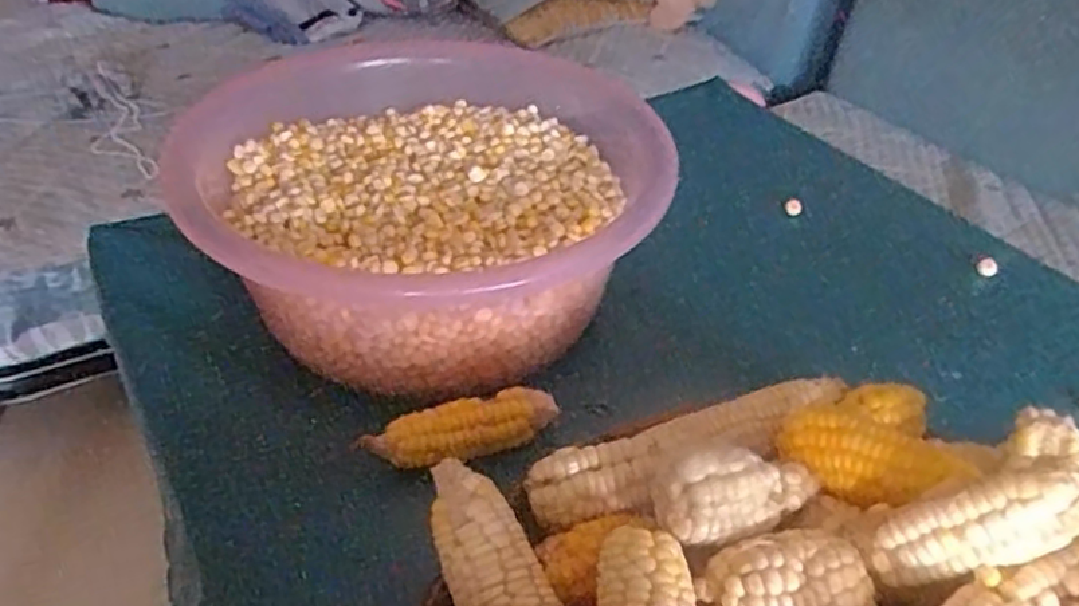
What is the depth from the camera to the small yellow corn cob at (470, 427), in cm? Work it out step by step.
Edges: (362, 448), (555, 400)
Physical size across the line of sight ≈ 12.3 cm
Apparent size = √((555 - 362)² + (448 - 400)²) = 199 px
Focal length ≈ 840 px
Depth = focal length × physical size / apparent size = 840 × 12.3 / 199 = 51.9 cm
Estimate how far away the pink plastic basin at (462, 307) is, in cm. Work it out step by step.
Edges: (157, 183), (679, 183)
Physical size across the line of sight ≈ 40.0 cm
Apparent size = 679 - 157 = 522 px
Depth = focal length × physical size / apparent size = 840 × 40.0 / 522 = 64.4 cm
